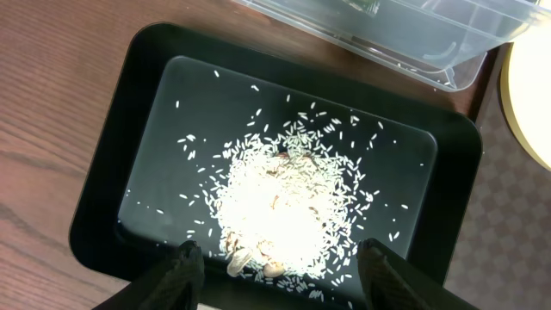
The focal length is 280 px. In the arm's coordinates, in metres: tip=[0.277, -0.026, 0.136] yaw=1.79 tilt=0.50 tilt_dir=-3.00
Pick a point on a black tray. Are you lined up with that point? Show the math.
Black tray: pixel (419, 163)
Where the gripper would land: (269, 203)
Error right in the picture ~ 0.129 m
Error up in the picture ~ 0.035 m
Picture right, in the arm's axes = (cos(yaw), sin(yaw)) = (cos(1.79), sin(1.79)) = (-0.217, 0.976)
Picture up, in the arm's axes = (-sin(yaw), cos(yaw)) = (-0.976, -0.217)
Move = error right * picture right + error up * picture up = 0.129 * (-0.217, 0.976) + 0.035 * (-0.976, -0.217) = (-0.062, 0.118) m
New position = tip + move = (0.277, -0.026) + (-0.062, 0.118) = (0.215, 0.092) m
Distance to move = sqrt((-0.062)**2 + 0.118**2) = 0.133 m
Lined up (within 0.02 m)? 0.133 >= 0.02, so no
